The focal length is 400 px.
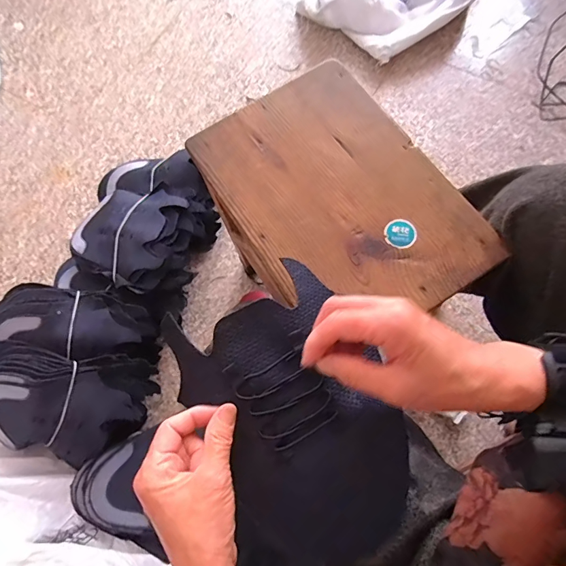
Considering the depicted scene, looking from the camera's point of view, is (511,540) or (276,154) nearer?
(511,540)

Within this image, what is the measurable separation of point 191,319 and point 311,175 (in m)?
0.49

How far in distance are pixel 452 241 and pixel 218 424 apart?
0.31 meters

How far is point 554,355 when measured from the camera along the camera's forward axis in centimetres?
25.8

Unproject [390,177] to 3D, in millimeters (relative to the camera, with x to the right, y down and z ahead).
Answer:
(125, -123, 465)

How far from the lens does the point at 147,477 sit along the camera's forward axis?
0.972 ft

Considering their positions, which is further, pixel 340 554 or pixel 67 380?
pixel 67 380

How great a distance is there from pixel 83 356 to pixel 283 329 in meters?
0.49

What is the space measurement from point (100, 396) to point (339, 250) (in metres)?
0.50

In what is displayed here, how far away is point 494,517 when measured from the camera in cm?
32.1

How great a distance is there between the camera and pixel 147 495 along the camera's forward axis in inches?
11.48

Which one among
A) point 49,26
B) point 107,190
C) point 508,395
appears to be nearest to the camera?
point 508,395

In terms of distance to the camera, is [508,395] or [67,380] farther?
[67,380]

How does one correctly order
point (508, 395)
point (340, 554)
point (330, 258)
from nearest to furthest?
point (508, 395), point (340, 554), point (330, 258)

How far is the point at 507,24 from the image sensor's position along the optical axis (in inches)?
42.53

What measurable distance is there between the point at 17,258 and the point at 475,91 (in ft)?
3.86

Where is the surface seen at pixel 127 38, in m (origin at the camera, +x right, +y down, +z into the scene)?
(-0.431, -0.678, 1.112)

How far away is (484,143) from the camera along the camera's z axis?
3.141 ft

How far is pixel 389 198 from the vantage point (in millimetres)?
459

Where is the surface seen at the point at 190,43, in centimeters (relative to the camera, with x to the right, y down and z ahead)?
(-25.2, -65.3, 109.6)

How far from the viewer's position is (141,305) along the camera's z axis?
743 mm

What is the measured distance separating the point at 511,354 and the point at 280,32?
1103 mm

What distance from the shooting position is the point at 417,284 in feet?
1.40
